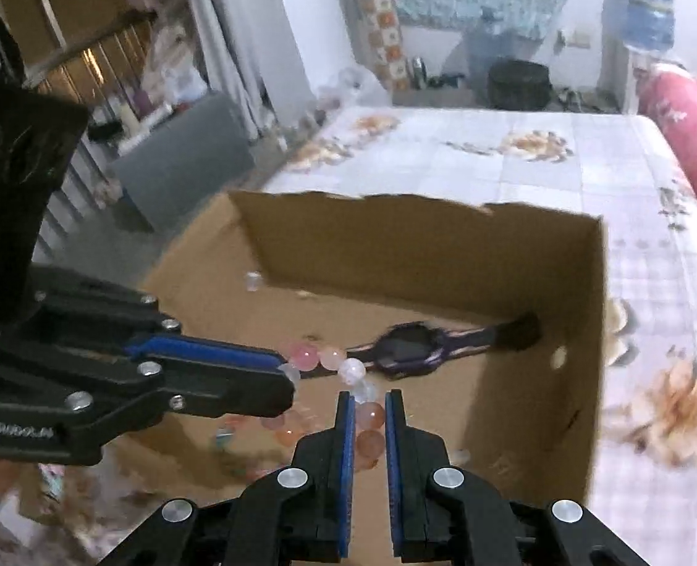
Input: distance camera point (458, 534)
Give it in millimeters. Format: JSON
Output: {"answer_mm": 59}
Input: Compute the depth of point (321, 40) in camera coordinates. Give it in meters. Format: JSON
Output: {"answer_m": 1.618}
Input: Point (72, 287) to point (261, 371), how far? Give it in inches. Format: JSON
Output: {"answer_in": 3.7}
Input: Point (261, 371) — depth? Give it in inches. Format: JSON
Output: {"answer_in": 4.8}
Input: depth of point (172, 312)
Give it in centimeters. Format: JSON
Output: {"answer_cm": 27.9}
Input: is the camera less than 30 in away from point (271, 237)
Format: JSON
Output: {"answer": true}
